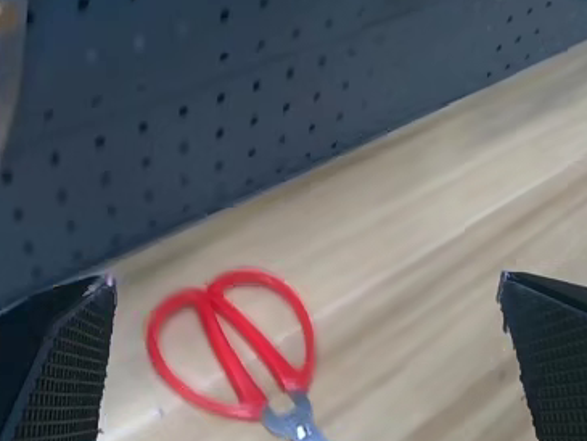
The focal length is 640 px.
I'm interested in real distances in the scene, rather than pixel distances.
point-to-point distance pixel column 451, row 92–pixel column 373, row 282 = 7.4 inches
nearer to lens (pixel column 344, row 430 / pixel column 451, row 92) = Pixel column 344, row 430
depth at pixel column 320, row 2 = 13.1 inches
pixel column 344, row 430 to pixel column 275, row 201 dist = 6.0 inches
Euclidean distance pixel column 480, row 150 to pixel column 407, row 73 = 3.1 inches
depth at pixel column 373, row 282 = 14.3 inches
